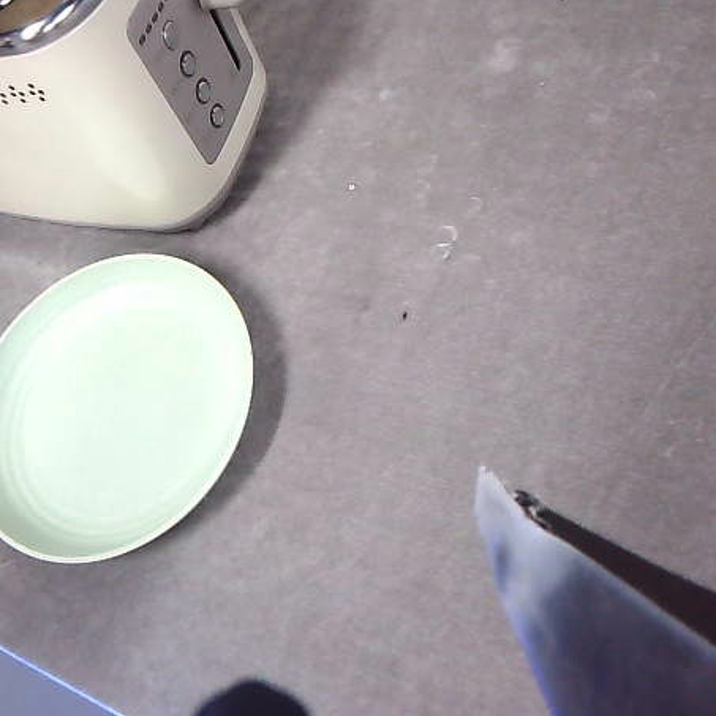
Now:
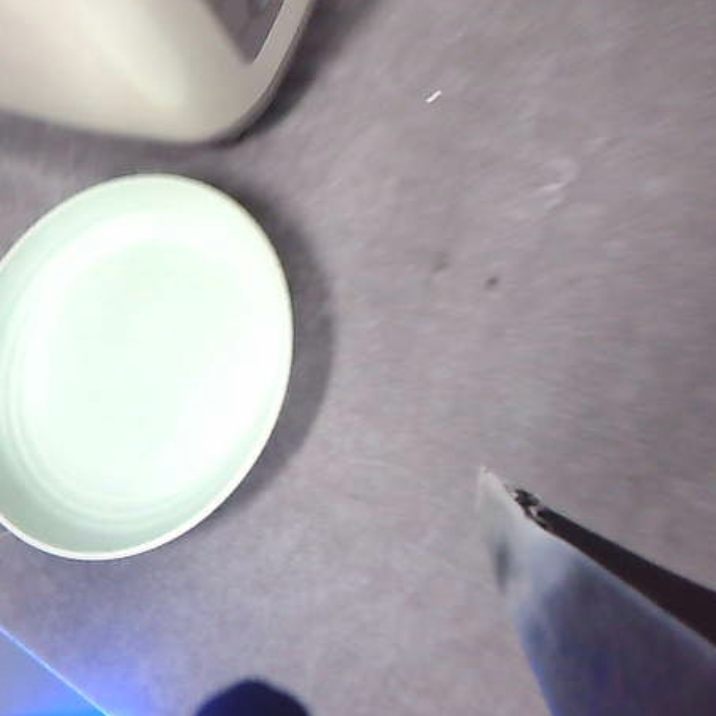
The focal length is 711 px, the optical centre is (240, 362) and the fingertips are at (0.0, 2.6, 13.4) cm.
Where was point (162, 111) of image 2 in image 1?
[142, 204]
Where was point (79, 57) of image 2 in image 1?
[82, 161]
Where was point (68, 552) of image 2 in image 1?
[63, 558]
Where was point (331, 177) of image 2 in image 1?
[276, 250]
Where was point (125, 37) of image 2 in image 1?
[119, 144]
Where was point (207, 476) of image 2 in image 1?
[186, 484]
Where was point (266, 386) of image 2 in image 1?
[233, 407]
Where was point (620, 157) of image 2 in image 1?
[490, 219]
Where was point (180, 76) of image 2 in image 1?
[158, 176]
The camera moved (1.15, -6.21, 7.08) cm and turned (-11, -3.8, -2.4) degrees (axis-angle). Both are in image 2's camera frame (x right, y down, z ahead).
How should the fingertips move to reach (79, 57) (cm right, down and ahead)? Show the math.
In image 1: (82, 161)
Lens distortion: small
Without the rotation = (82, 161) rotated by (11, 3.8, 2.4) degrees = (133, 1)
Shift in y = 1 - 57 = -56 px
Pixels from centre = 1 - 362 = -361 px
Depth = (focal length * move down - pixels from centre * move ahead) / shift = (711 * (-6.21) - (-361) * 7.08) / (-56) = (-4415.31 - (-2555.88)) / (-56) = -1859.43 / (-56) = 33.2 cm
Right of the camera = (x - centre x) * depth / focal length = (79 - 240) * 33.2 / 711 = -7.5 cm
Down from the camera = (y - centre y) * depth / focal length = (57 - 362) * 33.2 / 711 = -14.2 cm
Offset = (right, down, depth) - fingertips = (-7.5, -14.2, 33.2) - (0.0, 2.6, 13.4) = (-7.5, -16.8, 19.8) cm
Would closing now pinch that exact spot? no
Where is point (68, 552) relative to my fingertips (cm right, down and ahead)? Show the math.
In image 1: (63, 558)
Lens distortion: small
Without the rotation = (63, 558) rotated by (11, 3.8, 2.4) degrees = (112, 409)
Shift in y = 409 - 552 = -143 px
Pixels from centre = 409 - 362 = 47 px
Depth = (focal length * move down - pixels from centre * move ahead) / shift = (711 * (-6.21) - 47 * 7.08) / (-143) = (-4415.31 - 332.76) / (-143) = -4748.07 / (-143) = 33.2 cm
Right of the camera = (x - centre x) * depth / focal length = (68 - 240) * 33.2 / 711 = -8.0 cm
Down from the camera = (y - centre y) * depth / focal length = (552 - 362) * 33.2 / 711 = 8.9 cm
Offset = (right, down, depth) - fingertips = (-8.0, 8.9, 33.2) - (0.0, 2.6, 13.4) = (-8.0, 6.3, 19.8) cm
Would closing now pinch that exact spot? no
